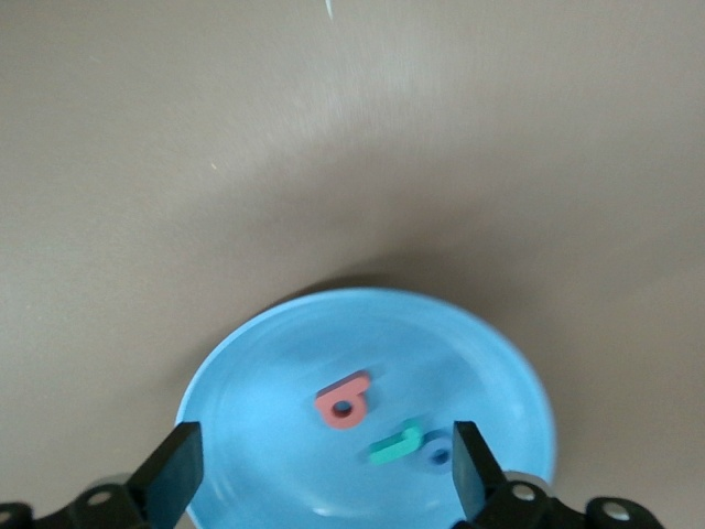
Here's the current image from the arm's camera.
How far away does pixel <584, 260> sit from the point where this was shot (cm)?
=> 21.5 centimeters, roughly.
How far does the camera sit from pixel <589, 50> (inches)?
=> The depth is 7.5 inches.
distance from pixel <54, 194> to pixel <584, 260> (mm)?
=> It's about 265 millimeters.
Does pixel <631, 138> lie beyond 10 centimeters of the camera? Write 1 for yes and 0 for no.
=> 1
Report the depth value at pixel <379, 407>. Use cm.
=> Roughly 23.1 centimeters.
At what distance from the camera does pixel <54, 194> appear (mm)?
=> About 206 millimeters.
